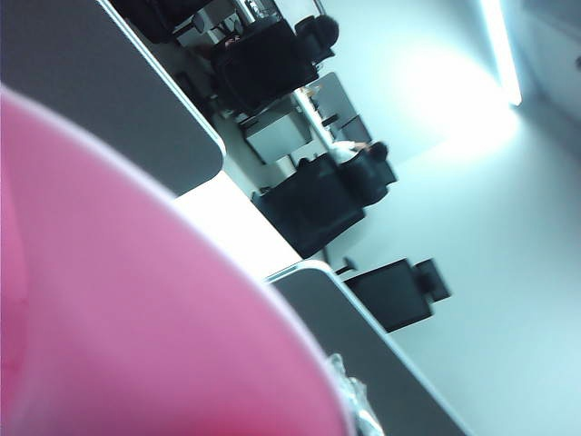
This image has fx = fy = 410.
please estimate depth for pixel (507, 185)
Report lengths in meters. -> Around 4.05 m
please estimate depth for pixel (482, 173)
Report lengths in meters. -> Around 4.27 m
please estimate depth for pixel (297, 34)
Report lengths in meters. -> Around 3.24 m
